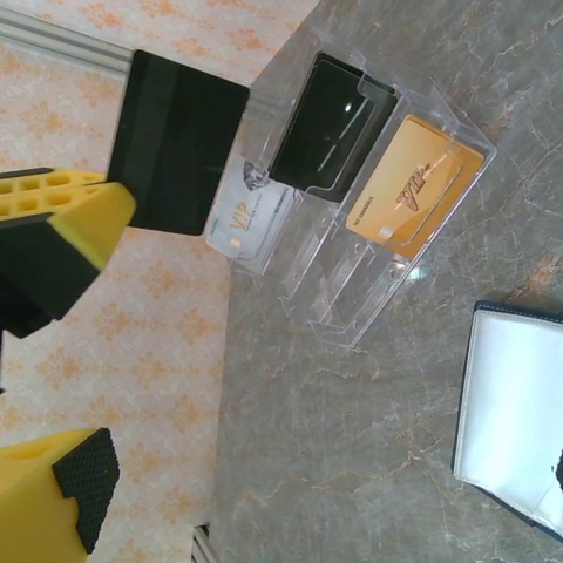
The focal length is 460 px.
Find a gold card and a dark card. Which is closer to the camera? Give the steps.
Gold card: pixel (426, 169), depth ≈ 28.7 cm
Dark card: pixel (181, 116), depth ≈ 21.4 cm
Depths: 21.4 < 28.7
Closer to the camera: dark card
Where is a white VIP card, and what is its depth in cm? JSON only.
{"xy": [251, 210], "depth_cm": 36.7}
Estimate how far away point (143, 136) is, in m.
0.212
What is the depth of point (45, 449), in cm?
7.9
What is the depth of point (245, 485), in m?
0.567
